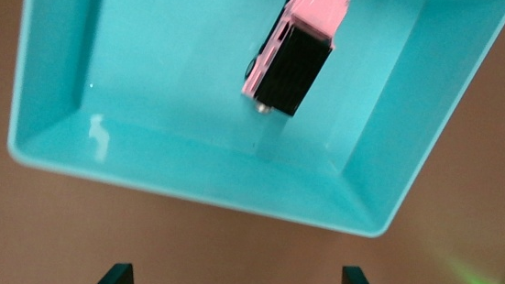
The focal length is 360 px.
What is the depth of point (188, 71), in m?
0.343
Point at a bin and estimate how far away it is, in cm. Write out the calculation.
Location: (70, 157)
Edge pixels: (24, 4), (462, 94)
Size in pixels = √((462 - 24)² + (94 - 4)²) = 447 px
Physical size ≈ 32.1 cm
Depth = focal length × physical size / size in pixels = 360 × 32.1 / 447 = 25.9 cm
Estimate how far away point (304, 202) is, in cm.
34.8
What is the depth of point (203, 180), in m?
0.314
